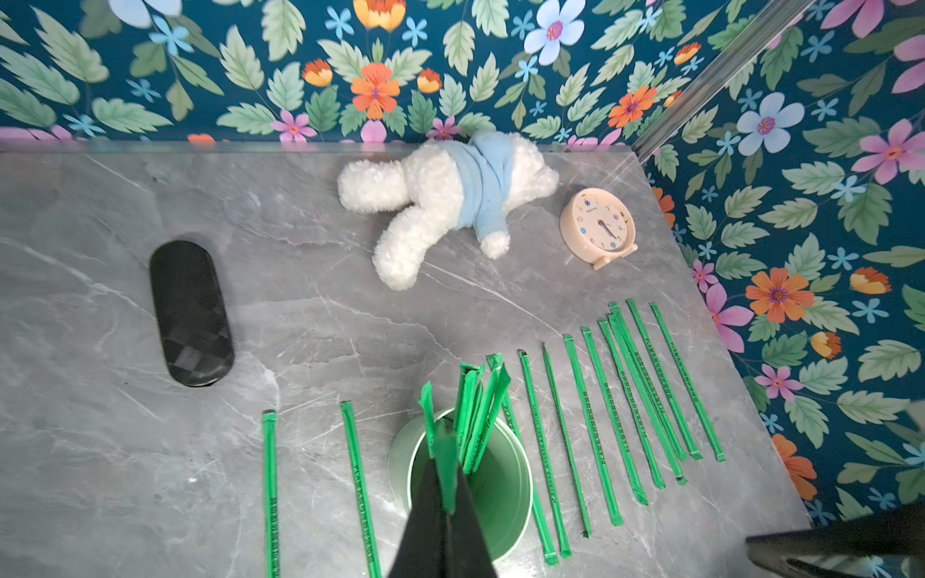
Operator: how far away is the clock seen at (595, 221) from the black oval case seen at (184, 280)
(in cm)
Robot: The real-world distance between the black oval case seen at (184, 280) and the clock seen at (595, 221) is approximately 59.1 cm.
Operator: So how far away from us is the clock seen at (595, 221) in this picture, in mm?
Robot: In this image, the depth of the clock seen at (595, 221) is roughly 556 mm.
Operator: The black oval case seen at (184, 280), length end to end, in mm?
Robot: The span of the black oval case seen at (184, 280) along its longest direction is 166 mm.
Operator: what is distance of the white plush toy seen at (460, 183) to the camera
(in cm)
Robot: The white plush toy seen at (460, 183) sits 42.1 cm from the camera.
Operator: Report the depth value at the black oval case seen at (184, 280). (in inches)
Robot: Relative to the camera, the black oval case seen at (184, 280) sits at a depth of 14.3 in.
